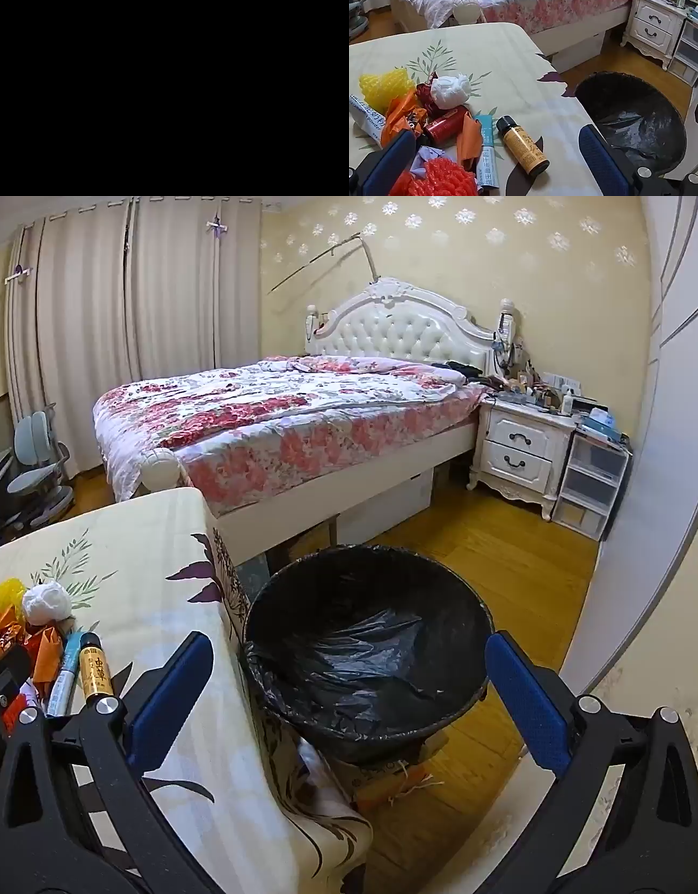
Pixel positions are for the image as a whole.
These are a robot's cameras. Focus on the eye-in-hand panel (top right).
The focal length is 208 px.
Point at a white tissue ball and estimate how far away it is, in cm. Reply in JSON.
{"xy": [449, 91], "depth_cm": 21.0}
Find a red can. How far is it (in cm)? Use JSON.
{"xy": [448, 127], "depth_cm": 20.7}
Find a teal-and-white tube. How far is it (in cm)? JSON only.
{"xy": [488, 148], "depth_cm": 19.7}
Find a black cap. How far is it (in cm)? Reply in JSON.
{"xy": [507, 123], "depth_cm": 21.3}
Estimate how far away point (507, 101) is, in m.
0.27
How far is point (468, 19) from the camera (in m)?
0.66
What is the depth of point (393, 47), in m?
0.39
